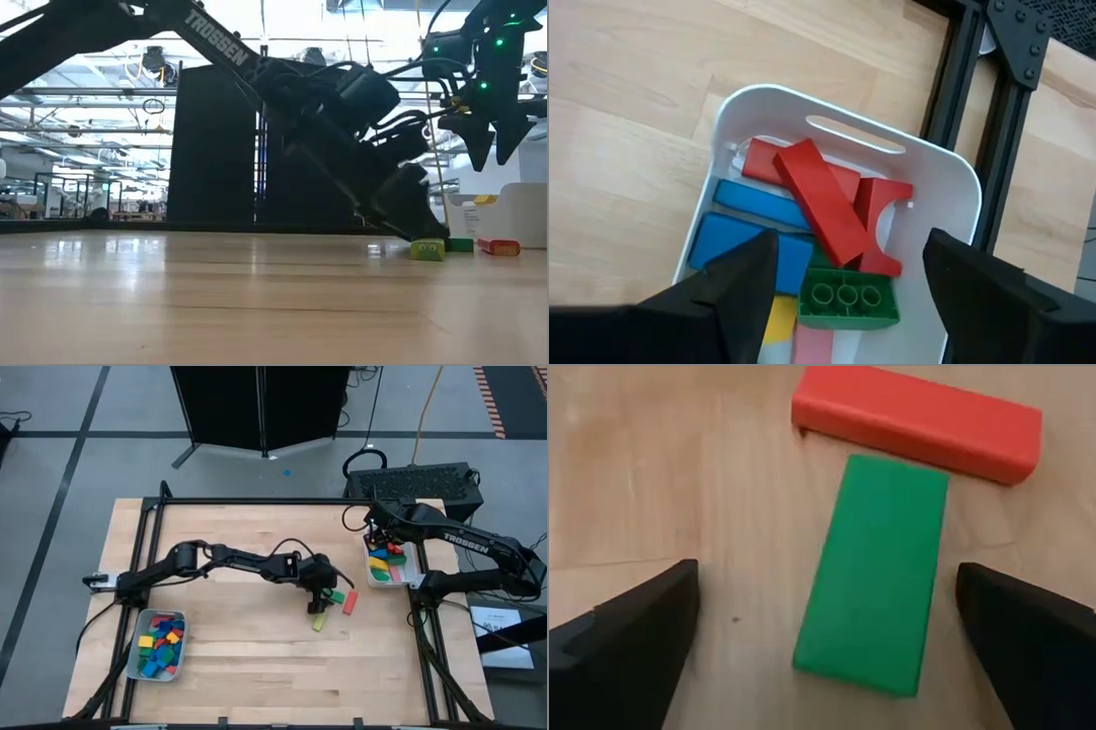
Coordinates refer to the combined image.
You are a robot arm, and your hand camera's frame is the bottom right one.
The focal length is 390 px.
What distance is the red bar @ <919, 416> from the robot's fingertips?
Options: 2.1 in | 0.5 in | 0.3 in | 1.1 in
2.1 in
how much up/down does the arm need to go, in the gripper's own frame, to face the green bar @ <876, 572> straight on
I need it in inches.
0.4 in up
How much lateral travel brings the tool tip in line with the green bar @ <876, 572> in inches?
0.4 in right
